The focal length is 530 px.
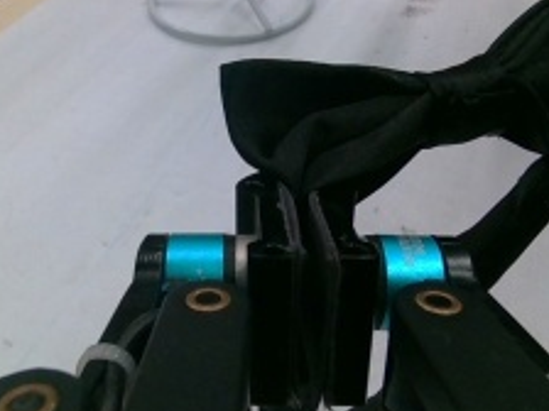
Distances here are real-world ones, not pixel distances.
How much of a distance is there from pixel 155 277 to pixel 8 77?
0.349 meters

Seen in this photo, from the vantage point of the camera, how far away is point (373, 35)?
1.319 ft

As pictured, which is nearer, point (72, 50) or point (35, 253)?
point (35, 253)

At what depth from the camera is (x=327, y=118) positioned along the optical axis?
9.7 centimetres

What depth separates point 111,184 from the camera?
299mm

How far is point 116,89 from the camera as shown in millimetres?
357

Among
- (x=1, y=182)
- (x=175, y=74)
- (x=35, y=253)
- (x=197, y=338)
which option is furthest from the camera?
(x=175, y=74)

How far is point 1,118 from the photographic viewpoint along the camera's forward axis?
33.6 centimetres

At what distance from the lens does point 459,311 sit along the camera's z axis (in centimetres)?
7.1

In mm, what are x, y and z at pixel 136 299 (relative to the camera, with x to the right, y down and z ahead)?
(-20, 14, 77)

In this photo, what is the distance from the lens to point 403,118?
9.6 cm

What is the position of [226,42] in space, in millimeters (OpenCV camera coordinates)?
(-36, -121, 390)

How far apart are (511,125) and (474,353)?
5.2 centimetres

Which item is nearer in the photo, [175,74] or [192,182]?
[192,182]

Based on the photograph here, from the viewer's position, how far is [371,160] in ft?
0.312

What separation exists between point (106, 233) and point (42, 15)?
24.7cm

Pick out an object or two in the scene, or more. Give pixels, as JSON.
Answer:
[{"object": "tie", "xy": [476, 106]}]
